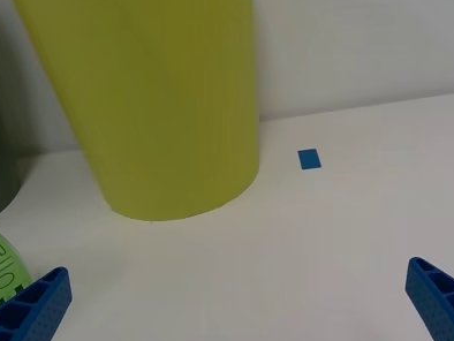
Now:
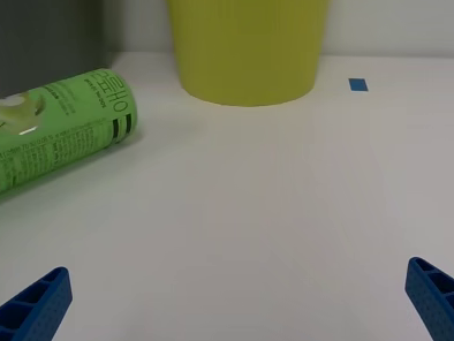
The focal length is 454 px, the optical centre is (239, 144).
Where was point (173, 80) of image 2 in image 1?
[95, 189]
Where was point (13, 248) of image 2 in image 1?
out of view
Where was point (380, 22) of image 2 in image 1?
[323, 74]
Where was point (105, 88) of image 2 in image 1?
out of view
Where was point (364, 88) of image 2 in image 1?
[316, 162]
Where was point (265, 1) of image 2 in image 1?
[174, 101]
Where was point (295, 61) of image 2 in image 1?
[228, 156]
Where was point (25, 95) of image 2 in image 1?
out of view
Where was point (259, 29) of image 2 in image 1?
[175, 133]
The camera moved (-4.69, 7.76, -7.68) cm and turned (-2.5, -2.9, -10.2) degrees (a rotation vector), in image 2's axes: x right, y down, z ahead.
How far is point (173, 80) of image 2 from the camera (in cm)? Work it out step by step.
Same point in image 1: (95, 189)
Lens distortion: small
With the camera's turn undone = (95, 189) rotated by (2.5, 2.9, 10.2) degrees = (116, 145)
Parallax in y = 145 − 80 = 65 px
Pixels from centre = 145 − 144 = 1 px
Depth = (focal length × move down − pixels from centre × move ahead) ÷ parallax = (454 × 7.76 − 1 × (-7.68)) ÷ 65 = (3523.04 − (-7.68)) ÷ 65 = 3530.72 ÷ 65 = 54.3 cm
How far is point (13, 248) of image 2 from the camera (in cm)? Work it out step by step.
Same point in image 1: out of view, so can't triangulate
Depth ≈ 28.4 cm
